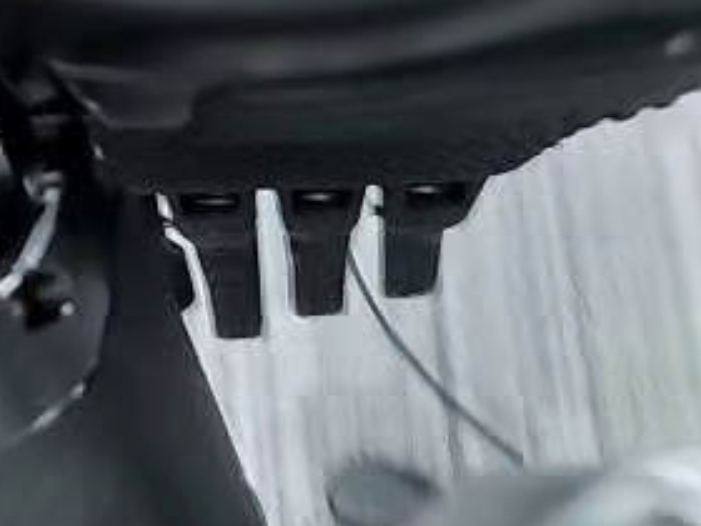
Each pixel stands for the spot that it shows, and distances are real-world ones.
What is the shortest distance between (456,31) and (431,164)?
0.057 feet

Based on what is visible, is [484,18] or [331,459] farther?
[331,459]

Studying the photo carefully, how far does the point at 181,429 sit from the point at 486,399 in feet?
1.754

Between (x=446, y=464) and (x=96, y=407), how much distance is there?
537 mm

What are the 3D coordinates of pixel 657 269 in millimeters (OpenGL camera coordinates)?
(230, -9, -623)

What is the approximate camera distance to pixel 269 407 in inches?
23.19

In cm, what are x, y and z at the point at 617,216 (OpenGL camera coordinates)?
(20.3, 3.2, -63.8)

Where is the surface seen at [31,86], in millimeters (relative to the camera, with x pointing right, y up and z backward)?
(-25, 14, -60)

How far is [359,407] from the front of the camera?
58.9 centimetres

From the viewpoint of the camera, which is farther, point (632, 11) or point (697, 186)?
point (697, 186)

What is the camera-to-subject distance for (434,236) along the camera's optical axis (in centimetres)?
11.7

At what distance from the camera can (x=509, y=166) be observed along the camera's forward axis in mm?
77

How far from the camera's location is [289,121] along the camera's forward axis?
0.065 meters

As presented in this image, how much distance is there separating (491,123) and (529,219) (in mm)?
583

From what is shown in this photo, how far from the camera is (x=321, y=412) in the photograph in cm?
58.8

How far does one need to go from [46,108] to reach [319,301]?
77mm

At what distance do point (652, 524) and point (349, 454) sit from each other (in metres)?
0.403

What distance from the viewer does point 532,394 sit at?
0.592 m

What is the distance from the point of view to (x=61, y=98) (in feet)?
0.203

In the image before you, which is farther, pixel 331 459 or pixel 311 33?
pixel 331 459

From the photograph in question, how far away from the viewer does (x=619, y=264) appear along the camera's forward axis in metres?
0.625
